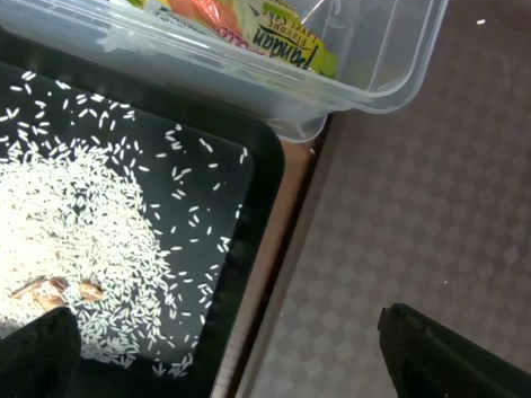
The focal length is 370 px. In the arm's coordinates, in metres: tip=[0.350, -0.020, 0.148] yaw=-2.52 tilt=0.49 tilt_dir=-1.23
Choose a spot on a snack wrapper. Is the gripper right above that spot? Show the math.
Snack wrapper: at (250, 18)
Spot straight below the gripper: (191, 248)
Error right in the picture ≈ 0.031 m
Error up in the picture ≈ 0.144 m
Picture right, in the arm's axes = (cos(yaw), sin(yaw)) = (cos(-2.52), sin(-2.52)) = (-0.813, -0.582)
Picture up, in the arm's axes = (-sin(yaw), cos(yaw)) = (0.582, -0.813)
Move = error right × picture right + error up × picture up = 0.031 × (-0.813, -0.582) + 0.144 × (0.582, -0.813) = (0.059, -0.135) m
Target = tip + move = (0.350, -0.020) + (0.059, -0.135) = (0.409, -0.155) m
Distance to move = √(0.059² + (-0.135)²) = 0.147 m
Lined up (within 0.02 m)? 0.147 ≥ 0.02, so no
